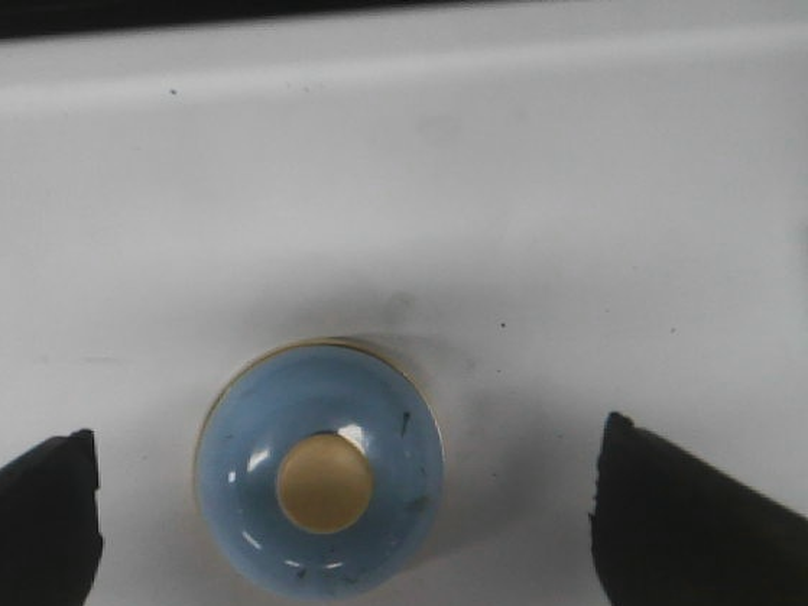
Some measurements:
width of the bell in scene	6 cm
